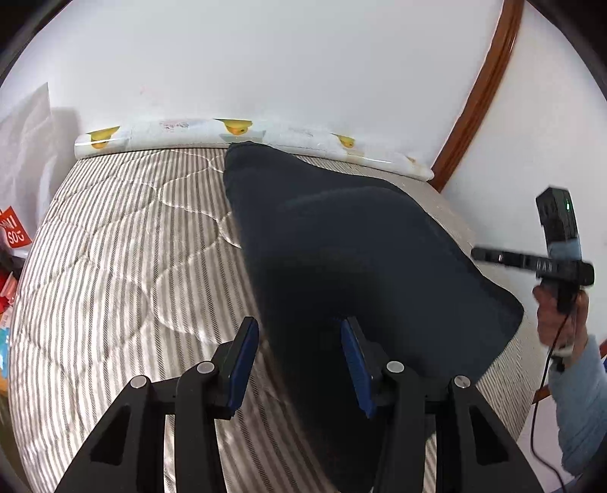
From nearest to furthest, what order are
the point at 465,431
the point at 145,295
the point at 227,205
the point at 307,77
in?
the point at 465,431 < the point at 145,295 < the point at 227,205 < the point at 307,77

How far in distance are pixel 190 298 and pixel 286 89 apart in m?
0.414

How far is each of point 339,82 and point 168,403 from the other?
55.1 cm

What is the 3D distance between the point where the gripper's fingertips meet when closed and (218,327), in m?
0.075

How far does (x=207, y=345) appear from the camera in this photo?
15.6 cm

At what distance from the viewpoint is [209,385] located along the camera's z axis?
6.8cm

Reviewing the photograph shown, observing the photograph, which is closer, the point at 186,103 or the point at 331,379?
the point at 331,379

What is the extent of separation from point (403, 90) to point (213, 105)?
0.454 metres

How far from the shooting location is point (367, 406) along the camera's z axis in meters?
0.068

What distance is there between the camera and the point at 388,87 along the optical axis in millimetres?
415

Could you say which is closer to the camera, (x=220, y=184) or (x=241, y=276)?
(x=241, y=276)

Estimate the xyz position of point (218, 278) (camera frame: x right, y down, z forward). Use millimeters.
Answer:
(-71, 14, 197)

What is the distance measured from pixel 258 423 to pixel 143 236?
19.9 cm

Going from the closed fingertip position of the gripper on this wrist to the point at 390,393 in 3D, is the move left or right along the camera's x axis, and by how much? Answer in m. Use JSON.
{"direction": "right", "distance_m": 0.032}

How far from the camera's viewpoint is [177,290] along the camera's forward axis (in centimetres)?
17.6

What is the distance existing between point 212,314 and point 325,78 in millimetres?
474

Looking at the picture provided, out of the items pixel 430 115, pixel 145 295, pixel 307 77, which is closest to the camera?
pixel 145 295

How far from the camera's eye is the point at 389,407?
6.3 cm

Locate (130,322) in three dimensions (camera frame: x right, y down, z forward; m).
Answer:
(-0.132, 0.046, 0.143)

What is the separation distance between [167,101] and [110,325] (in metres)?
0.377

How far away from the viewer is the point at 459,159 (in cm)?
63.4

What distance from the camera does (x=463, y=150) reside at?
605 millimetres

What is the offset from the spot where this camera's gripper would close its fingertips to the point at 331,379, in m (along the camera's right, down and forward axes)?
(0.020, 0.038, 0.004)

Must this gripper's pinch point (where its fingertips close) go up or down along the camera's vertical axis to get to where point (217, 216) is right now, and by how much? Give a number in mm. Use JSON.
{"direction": "up", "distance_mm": 87}

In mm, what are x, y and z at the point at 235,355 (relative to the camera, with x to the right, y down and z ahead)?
(-25, 36, 84)

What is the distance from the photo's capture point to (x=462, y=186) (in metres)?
0.656

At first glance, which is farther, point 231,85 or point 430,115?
point 430,115
